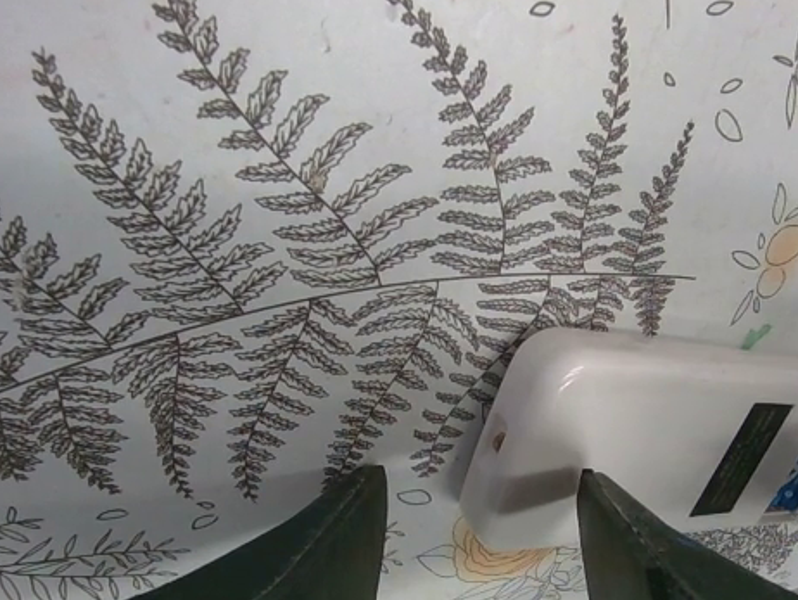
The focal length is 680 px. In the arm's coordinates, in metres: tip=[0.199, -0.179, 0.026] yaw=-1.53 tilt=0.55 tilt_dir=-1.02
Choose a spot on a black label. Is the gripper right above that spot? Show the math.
Black label: at (760, 429)
Going straight down, the gripper lands at: (481, 484)
Error right in the image ≈ 0.077 m
Error up in the image ≈ -0.007 m (measured in the arm's xy plane; from this camera angle, the point appears above the landing spot)
Image right, in the arm's axes = (cos(yaw), sin(yaw)) = (cos(-1.53), sin(-1.53)) = (0.041, -0.999)
Image up, in the arm's axes = (-sin(yaw), cos(yaw)) = (0.999, 0.041)
Move = error right · image right + error up · image up = 0.077 · (0.041, -0.999) + (-0.007) · (0.999, 0.041) = (-0.004, -0.077) m
Goal = tip + move = (0.199, -0.179) + (-0.004, -0.077) = (0.195, -0.256) m
Distance to move = √((-0.004)² + (-0.077)²) = 0.077 m
Lined up (within 0.02 m)? 0.077 ≥ 0.02, so no
